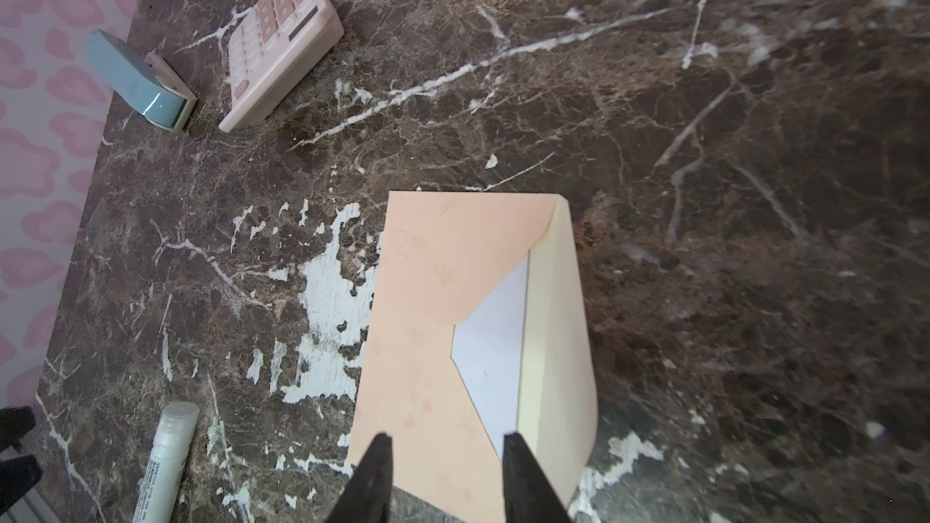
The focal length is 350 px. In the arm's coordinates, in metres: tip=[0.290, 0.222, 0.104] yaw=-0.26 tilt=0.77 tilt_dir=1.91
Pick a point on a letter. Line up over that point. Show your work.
Letter: at (494, 344)
Going straight down, the gripper lands at: (533, 356)
Gap right in the picture ≈ -0.021 m
Gap up in the picture ≈ 0.005 m
Picture right, in the arm's axes = (cos(yaw), sin(yaw)) = (cos(-0.26), sin(-0.26)) = (0.966, -0.257)
Picture up, in the arm's axes = (-sin(yaw), cos(yaw)) = (0.257, 0.966)
Move = gap right × picture right + gap up × picture up = -0.021 × (0.966, -0.257) + 0.005 × (0.257, 0.966) = (-0.019, 0.010) m
New position = tip + move = (0.290, 0.222) + (-0.019, 0.010) = (0.271, 0.232) m
Distance to move = √((-0.019)² + 0.010²) = 0.021 m
Lined up before the move (within 0.02 m)? 0.021 ≥ 0.02, so no
